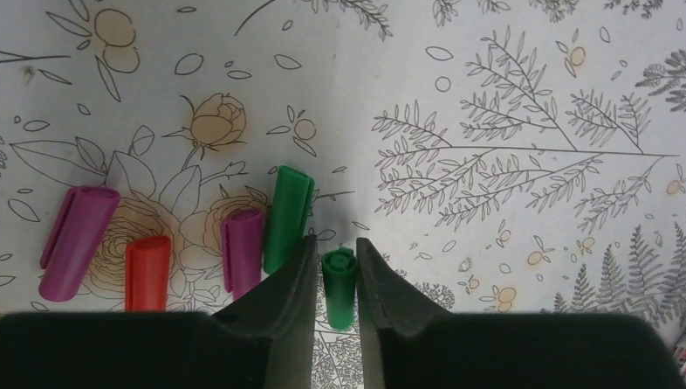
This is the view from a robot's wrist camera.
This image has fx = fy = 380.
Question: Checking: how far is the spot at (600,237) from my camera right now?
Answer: 0.198 m

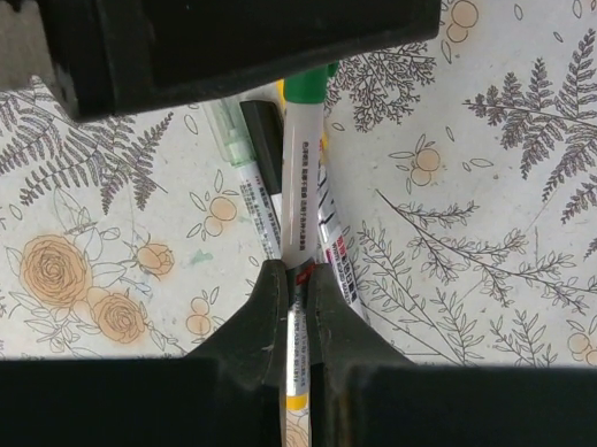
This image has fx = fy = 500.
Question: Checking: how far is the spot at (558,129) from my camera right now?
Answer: 0.199 m

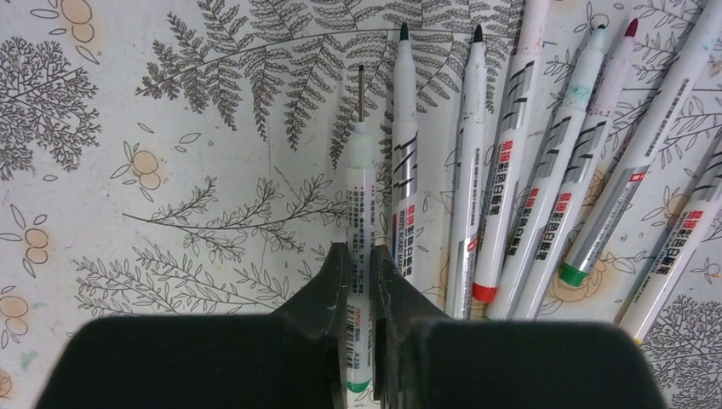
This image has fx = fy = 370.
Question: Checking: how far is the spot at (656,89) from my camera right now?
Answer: 0.146 m

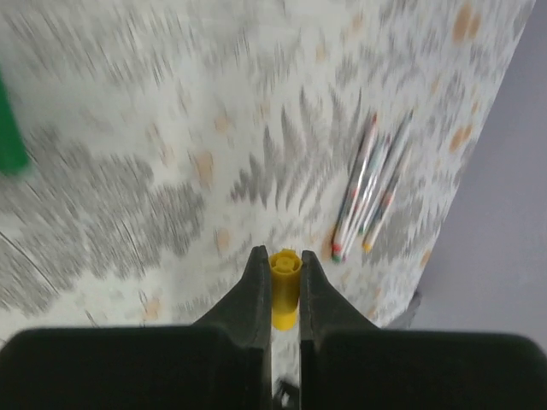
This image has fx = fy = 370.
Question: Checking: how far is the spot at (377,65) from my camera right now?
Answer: 0.296 m

